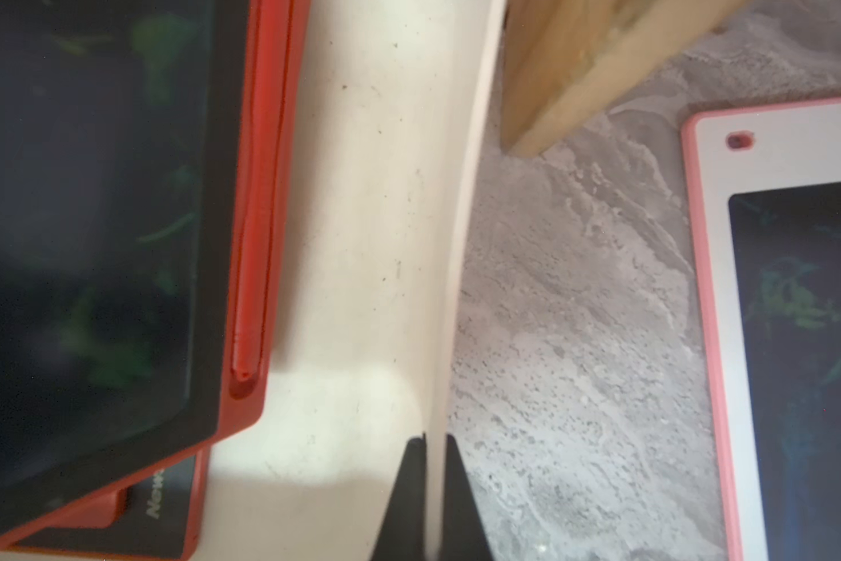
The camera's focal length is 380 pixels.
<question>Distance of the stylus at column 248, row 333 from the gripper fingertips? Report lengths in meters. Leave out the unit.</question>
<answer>0.057</answer>
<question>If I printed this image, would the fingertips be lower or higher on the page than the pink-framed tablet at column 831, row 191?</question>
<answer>lower</answer>
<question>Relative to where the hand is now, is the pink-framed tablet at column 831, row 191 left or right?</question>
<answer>right</answer>
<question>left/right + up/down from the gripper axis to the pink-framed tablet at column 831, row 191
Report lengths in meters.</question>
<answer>0.149 to the right, then 0.040 up</answer>
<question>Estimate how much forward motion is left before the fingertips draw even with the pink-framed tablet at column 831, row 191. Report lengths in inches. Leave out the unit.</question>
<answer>2.9</answer>
